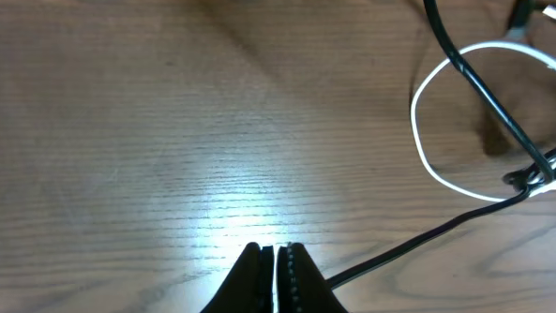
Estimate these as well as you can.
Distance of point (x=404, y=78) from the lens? Depth: 21.3 centimetres.
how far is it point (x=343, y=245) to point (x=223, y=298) 20.1 centimetres
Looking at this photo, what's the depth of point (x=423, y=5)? 20.0 centimetres, roughly.
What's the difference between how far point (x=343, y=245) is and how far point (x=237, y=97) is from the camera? By about 5.2 centimetres.
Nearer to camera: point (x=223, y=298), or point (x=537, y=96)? Point (x=223, y=298) is closer.
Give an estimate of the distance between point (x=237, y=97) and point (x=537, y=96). I get 23.6 centimetres.
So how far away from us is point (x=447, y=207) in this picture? Looks like 25.7 centimetres.
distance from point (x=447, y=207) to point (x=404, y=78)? Around 12.0 centimetres, point to point.
